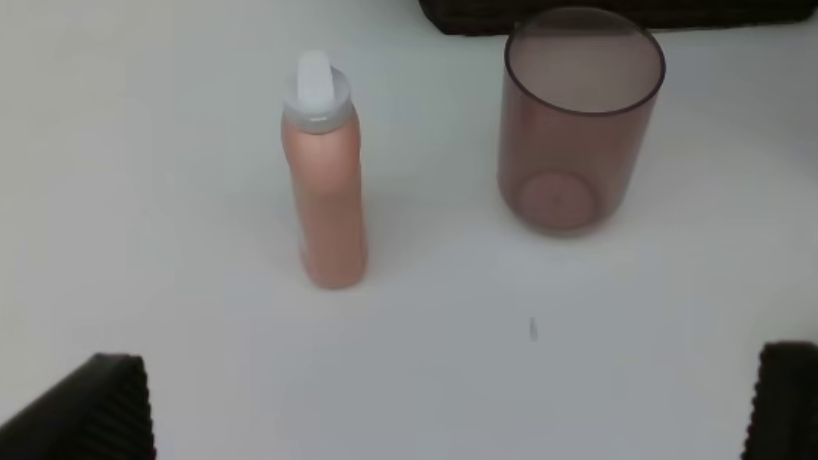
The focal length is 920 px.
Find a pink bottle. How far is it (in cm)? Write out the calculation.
Pixel: (327, 181)
Edge pixels: (291, 173), (360, 166)
Apparent size = √((360 − 291)² + (173 − 166)²) = 69 px
Physical size ≈ 2.9 cm
Depth = focal length × physical size / apparent size = 920 × 2.9 / 69 = 38.7 cm
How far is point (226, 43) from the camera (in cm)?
55.2
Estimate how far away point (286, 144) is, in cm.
38.6
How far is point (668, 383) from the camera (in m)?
0.409
